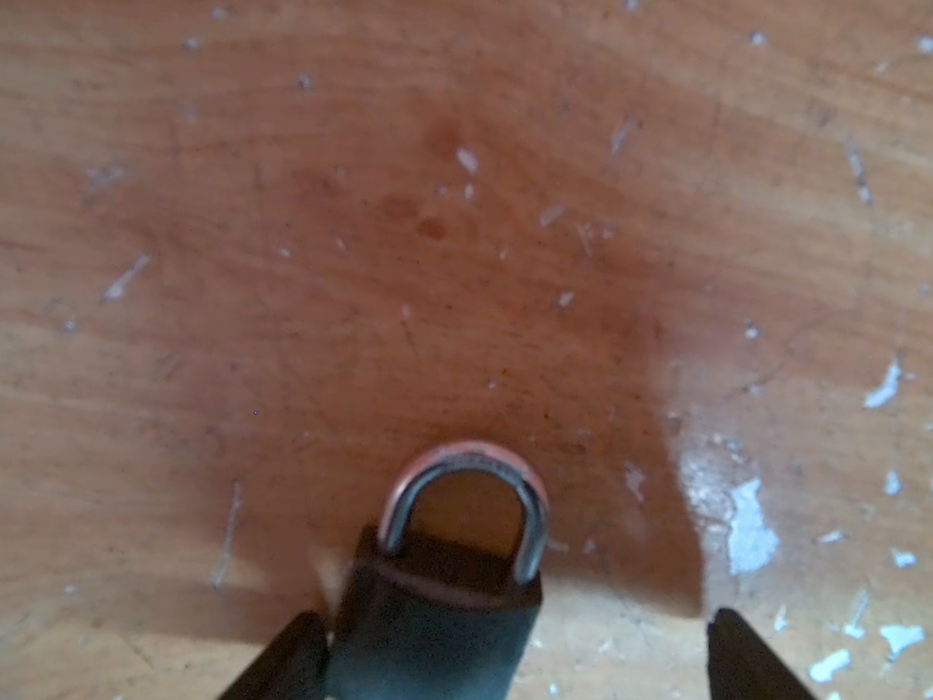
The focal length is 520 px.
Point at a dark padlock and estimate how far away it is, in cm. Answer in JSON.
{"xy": [434, 641], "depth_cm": 8.3}
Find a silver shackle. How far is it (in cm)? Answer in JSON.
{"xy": [465, 506], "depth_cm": 9.1}
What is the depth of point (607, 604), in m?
0.100
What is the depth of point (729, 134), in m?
0.075
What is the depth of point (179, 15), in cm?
6.7
